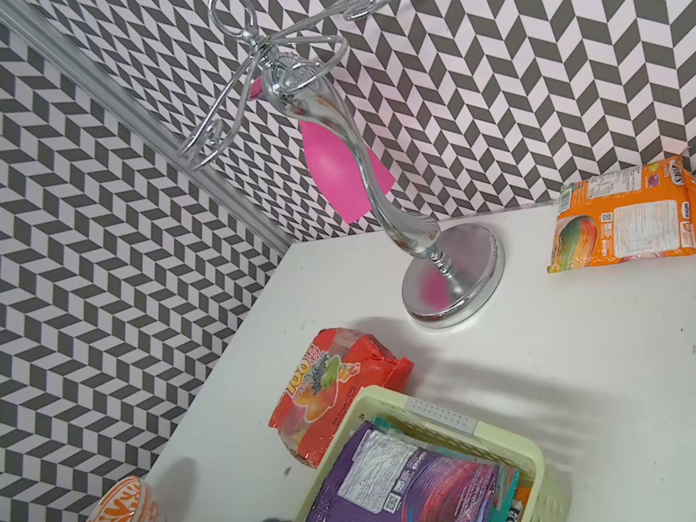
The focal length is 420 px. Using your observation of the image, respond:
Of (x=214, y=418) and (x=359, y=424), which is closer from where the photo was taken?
(x=359, y=424)

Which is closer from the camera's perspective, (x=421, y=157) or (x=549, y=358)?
(x=549, y=358)

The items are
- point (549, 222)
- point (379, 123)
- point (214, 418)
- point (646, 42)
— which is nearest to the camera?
point (646, 42)

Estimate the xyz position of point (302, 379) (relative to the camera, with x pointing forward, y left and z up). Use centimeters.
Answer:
(53.4, 4.9, -13.6)

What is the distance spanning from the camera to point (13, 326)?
705mm

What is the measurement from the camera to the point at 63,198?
74.7 centimetres

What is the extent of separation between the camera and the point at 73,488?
2.413 ft

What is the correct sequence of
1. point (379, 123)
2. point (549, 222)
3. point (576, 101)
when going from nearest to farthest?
1. point (576, 101)
2. point (549, 222)
3. point (379, 123)

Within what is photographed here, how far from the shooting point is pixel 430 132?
1.740 ft

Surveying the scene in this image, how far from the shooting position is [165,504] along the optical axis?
2.133 feet

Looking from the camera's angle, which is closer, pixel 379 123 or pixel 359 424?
pixel 359 424

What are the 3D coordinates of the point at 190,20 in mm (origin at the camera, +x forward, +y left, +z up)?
(587, 178, 269)

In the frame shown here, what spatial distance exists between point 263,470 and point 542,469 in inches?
14.97

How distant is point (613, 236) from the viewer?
1.224ft

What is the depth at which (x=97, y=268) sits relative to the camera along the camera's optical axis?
2.519 feet

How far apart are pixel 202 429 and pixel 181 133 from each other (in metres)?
0.449

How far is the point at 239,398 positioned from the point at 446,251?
378 millimetres

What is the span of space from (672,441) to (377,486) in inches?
9.43

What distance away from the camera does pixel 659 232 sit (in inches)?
13.54

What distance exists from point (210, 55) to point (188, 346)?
0.464 meters

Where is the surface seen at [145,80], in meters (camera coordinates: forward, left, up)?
(0.731, 0.283, 0.245)

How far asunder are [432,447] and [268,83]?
1.063ft

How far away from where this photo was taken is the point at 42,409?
28.21 inches
